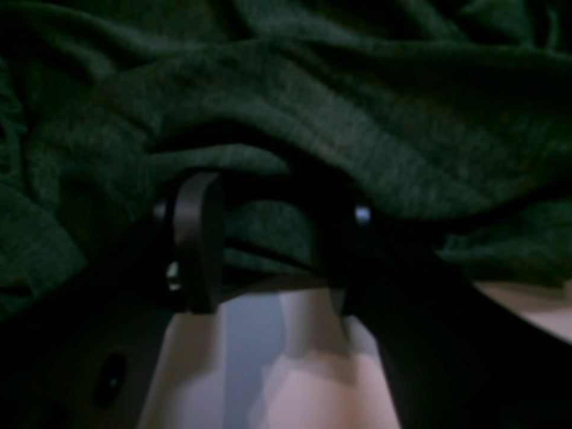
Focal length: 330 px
### depth from camera for the point at (210, 158)
103 millimetres

### What depth does the camera see the point at (530, 164) at?
98 millimetres

### what depth is the point at (9, 199) at
112 millimetres

### What's the straight distance from the point at (111, 34) over to the point at (9, 199)?
69 millimetres

### Roughly how far is the point at (409, 156) from the point at (233, 156) in the actual scene?
55 millimetres

### Range to the point at (409, 156)?
102 millimetres

